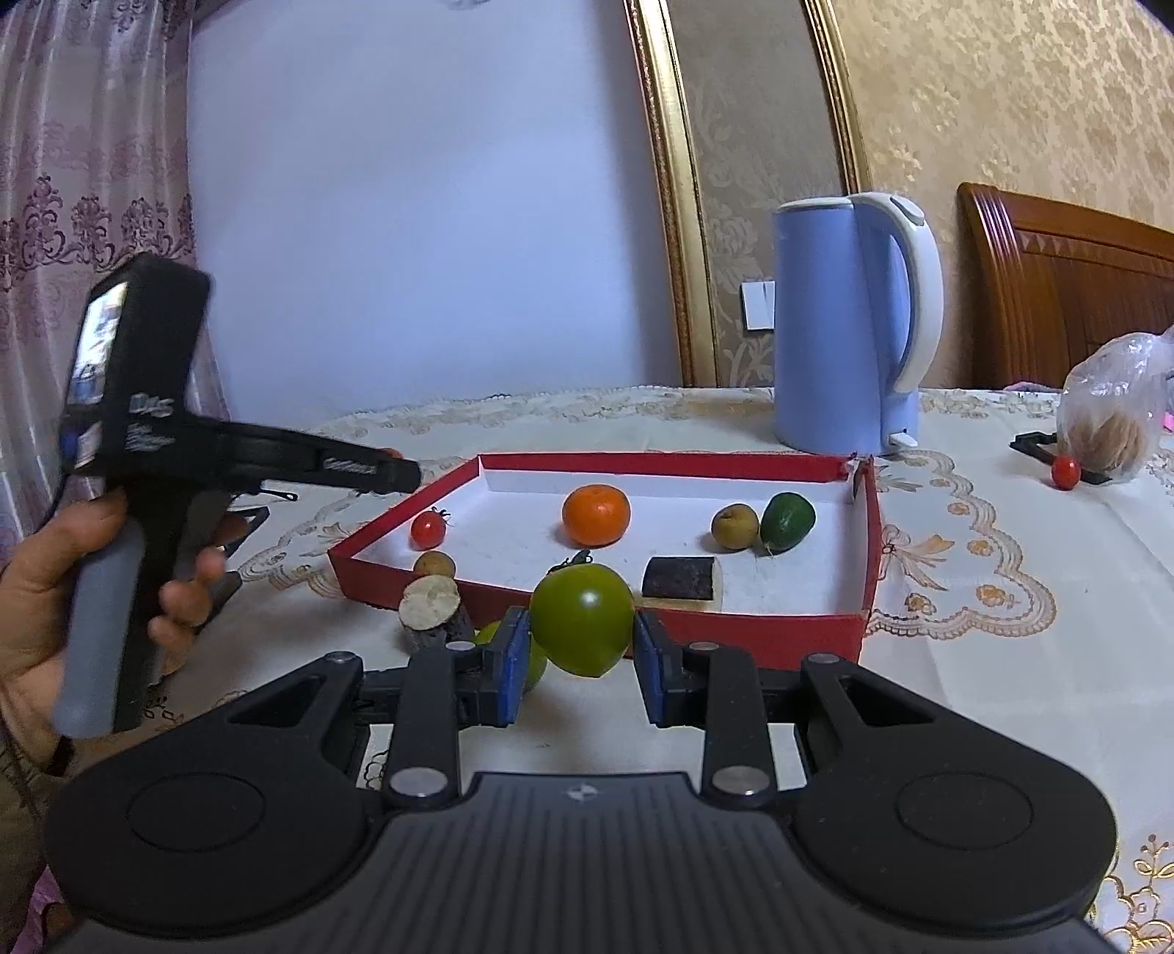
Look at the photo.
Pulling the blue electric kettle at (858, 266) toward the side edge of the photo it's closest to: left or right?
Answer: Right
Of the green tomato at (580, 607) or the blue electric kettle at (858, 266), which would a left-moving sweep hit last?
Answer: The green tomato
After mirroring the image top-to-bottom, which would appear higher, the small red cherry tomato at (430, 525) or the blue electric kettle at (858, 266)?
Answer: The small red cherry tomato
